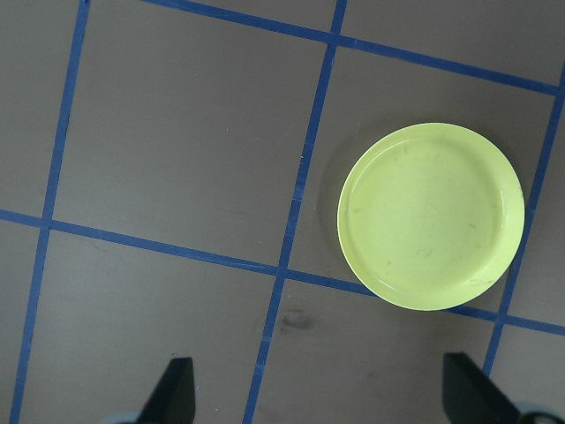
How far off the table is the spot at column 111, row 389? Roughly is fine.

0 millimetres

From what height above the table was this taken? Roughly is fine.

411 millimetres

